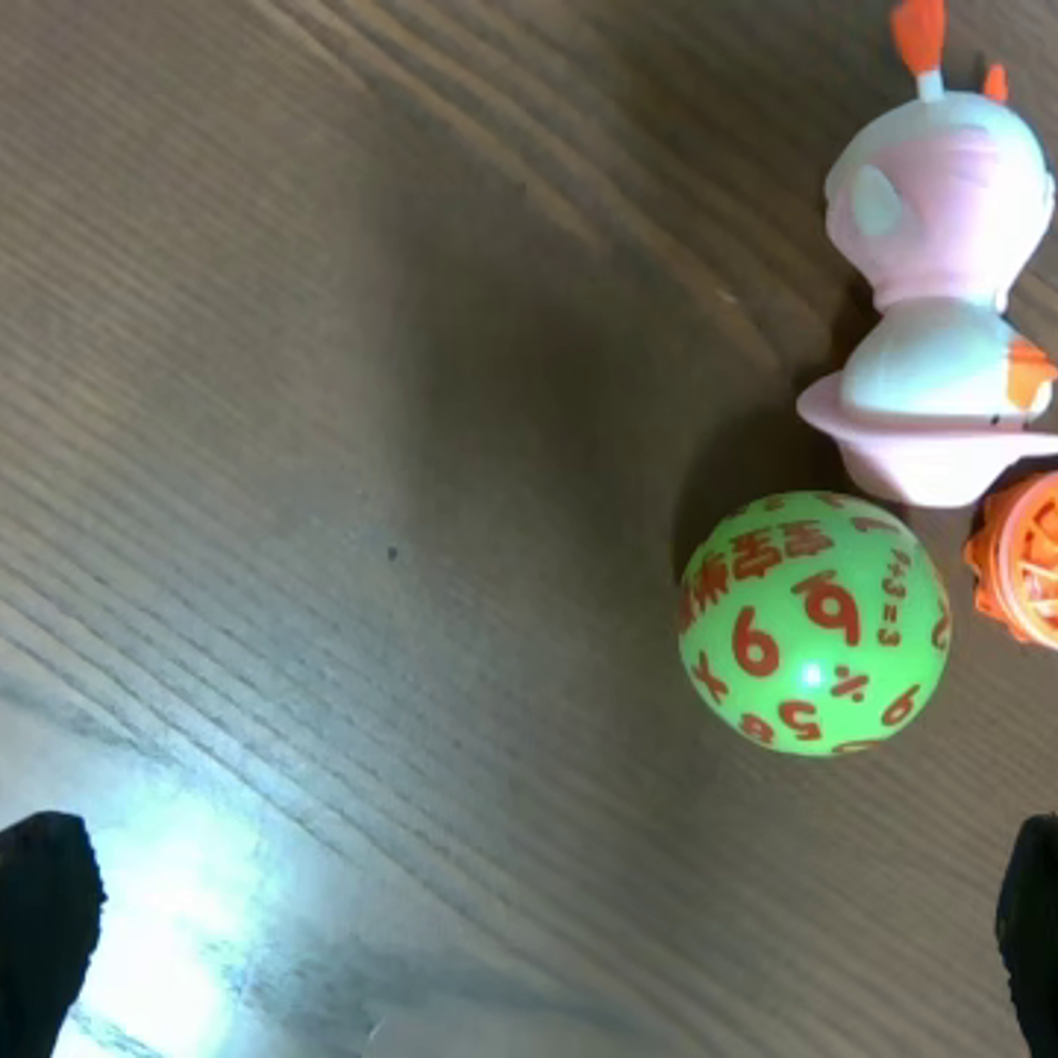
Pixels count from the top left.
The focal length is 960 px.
Ignore everything else; how wide is the green ball? Round it.
approximately 6 cm
What is the depth value of the pink-and-white duck-like toy? Round it.
approximately 23 cm
How far into the scene is the green ball, counting from the camera? Round it.
approximately 21 cm
